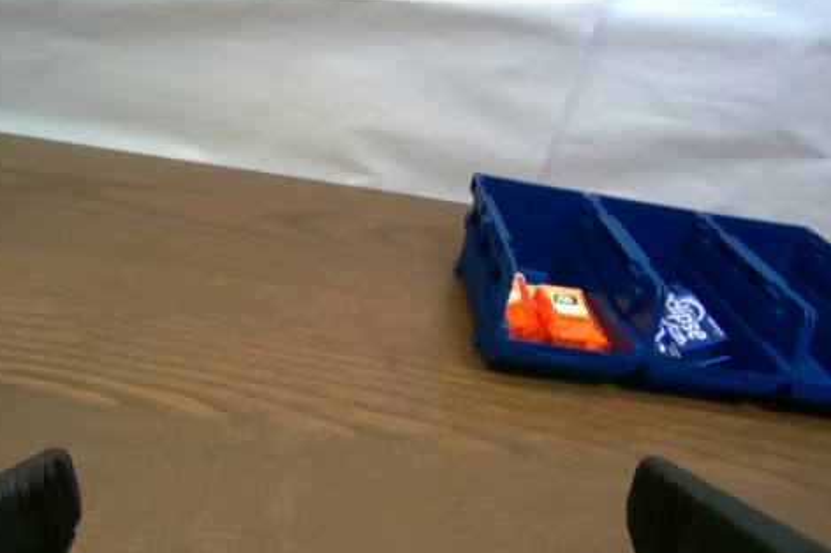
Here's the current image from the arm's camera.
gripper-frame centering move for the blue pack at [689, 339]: 22.2 centimetres right and 13.7 centimetres down
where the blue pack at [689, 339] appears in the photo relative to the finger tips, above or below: above
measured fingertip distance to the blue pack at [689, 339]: 37.9 centimetres
